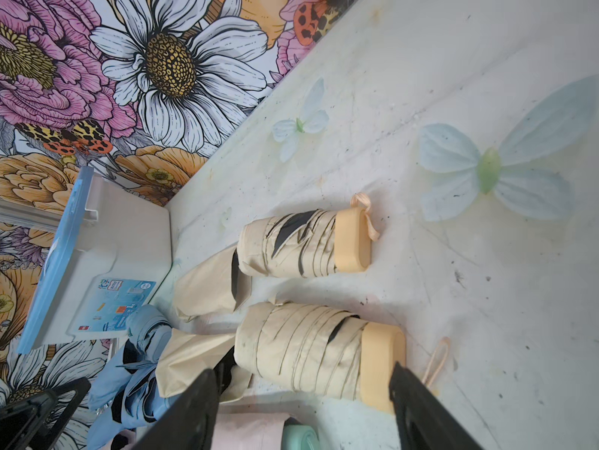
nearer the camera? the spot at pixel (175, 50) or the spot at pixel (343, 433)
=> the spot at pixel (343, 433)
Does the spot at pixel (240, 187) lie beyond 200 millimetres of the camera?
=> yes
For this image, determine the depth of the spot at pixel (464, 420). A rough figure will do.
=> ~153 millimetres
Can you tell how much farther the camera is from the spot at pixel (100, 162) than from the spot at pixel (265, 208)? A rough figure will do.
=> ~233 millimetres
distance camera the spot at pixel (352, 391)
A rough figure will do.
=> ~180 millimetres
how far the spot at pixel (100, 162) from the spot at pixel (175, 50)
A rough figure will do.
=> ~347 millimetres
